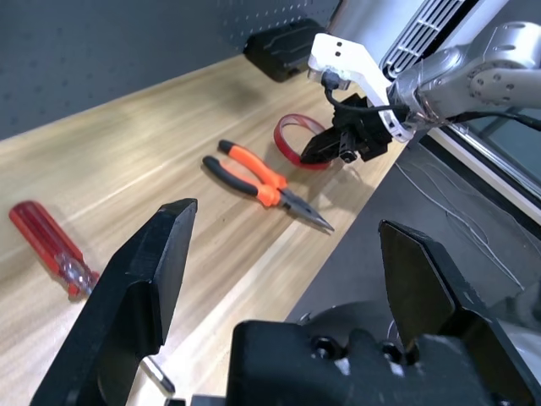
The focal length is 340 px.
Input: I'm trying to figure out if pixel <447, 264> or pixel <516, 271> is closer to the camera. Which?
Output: pixel <447, 264>
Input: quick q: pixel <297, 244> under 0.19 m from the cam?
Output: No
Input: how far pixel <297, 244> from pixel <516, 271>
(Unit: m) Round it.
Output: 1.64
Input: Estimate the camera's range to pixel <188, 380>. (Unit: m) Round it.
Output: 0.25
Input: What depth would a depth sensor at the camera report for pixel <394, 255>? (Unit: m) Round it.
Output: 0.12
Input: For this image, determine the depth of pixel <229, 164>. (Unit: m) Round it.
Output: 0.39
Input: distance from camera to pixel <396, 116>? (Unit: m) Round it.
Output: 0.34
